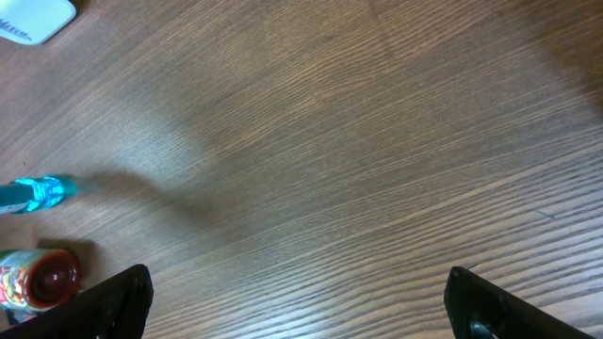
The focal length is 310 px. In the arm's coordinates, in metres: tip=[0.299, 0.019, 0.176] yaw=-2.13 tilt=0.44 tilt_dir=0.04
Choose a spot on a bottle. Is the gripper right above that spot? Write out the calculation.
Bottle: at (30, 194)
Where the gripper would land: (352, 193)
Error right in the picture: about -0.352 m
Error up in the picture: about -0.014 m
Picture right, in the arm's axes = (cos(yaw), sin(yaw)) = (cos(-2.13), sin(-2.13)) = (-0.531, -0.848)
Picture up, in the arm's axes = (-sin(yaw), cos(yaw)) = (0.848, -0.531)
Move = error right * picture right + error up * picture up = -0.352 * (-0.531, -0.848) + (-0.014) * (0.848, -0.531) = (0.175, 0.306) m
Goal = tip + move = (0.299, 0.019) + (0.175, 0.306) = (0.474, 0.325) m
Length of the move = sqrt(0.175^2 + 0.306^2) = 0.353 m
Lined up (within 0.02 m)? 0.353 >= 0.02, so no
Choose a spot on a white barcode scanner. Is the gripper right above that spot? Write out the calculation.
White barcode scanner: at (32, 18)
Where the gripper would land: (352, 193)
Error right in the picture: about -0.342 m
Error up in the picture: about 0.177 m
Picture right, in the arm's axes = (cos(yaw), sin(yaw)) = (cos(-2.13), sin(-2.13)) = (-0.531, -0.848)
Picture up, in the arm's axes = (-sin(yaw), cos(yaw)) = (0.848, -0.531)
Move = error right * picture right + error up * picture up = -0.342 * (-0.531, -0.848) + 0.177 * (0.848, -0.531) = (0.332, 0.196) m
Goal = tip + move = (0.299, 0.019) + (0.332, 0.196) = (0.631, 0.215) m
Length of the move = sqrt(0.332^2 + 0.196^2) = 0.386 m
Lined up (within 0.02 m)? 0.386 >= 0.02, so no
